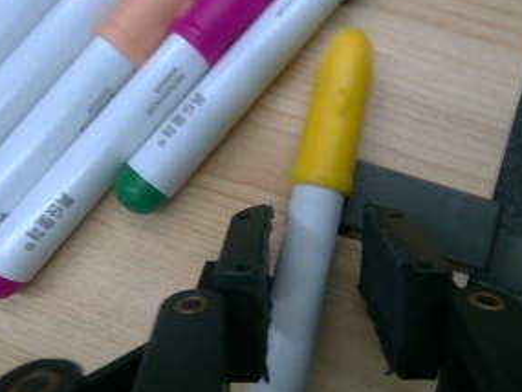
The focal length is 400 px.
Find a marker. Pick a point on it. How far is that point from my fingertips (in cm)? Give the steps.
Where the fingertips would meet: at (314, 232), depth ≈ 11.2 cm
Marker: at (37, 228), depth ≈ 10.8 cm
Forward = object depth − fingertip depth = 10.8 − 11.2 = -0.4 cm
Right of the fingertips ≈ -7.6 cm
Down from the fingertips ≈ -0.1 cm
Distance = √(forward² + right² + down²) = √((-0.4)² + (-7.6)² + (-0.1)²) = 7.6 cm
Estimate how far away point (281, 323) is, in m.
0.09
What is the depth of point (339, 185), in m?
0.11
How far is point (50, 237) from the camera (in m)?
0.11
